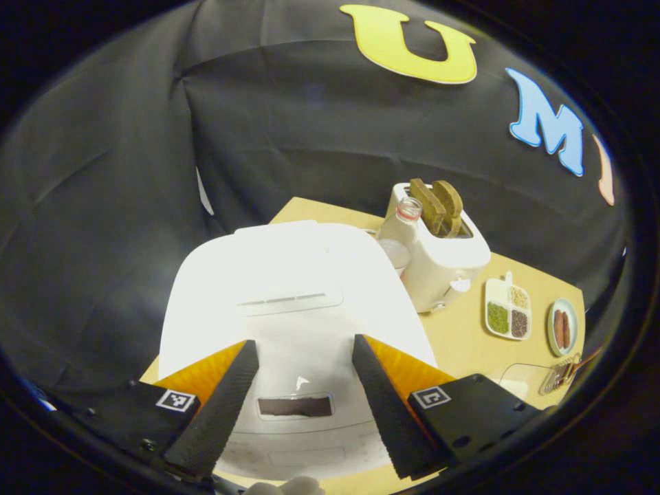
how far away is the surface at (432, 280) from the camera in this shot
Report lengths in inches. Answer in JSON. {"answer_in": 11.8}
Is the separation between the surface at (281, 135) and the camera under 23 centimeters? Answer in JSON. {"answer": false}
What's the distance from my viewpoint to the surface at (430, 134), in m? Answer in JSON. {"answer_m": 0.314}
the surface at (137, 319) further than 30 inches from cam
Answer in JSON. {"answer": false}
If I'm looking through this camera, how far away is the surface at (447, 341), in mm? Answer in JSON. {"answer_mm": 337}
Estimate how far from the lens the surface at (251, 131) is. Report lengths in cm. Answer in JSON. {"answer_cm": 36.5}
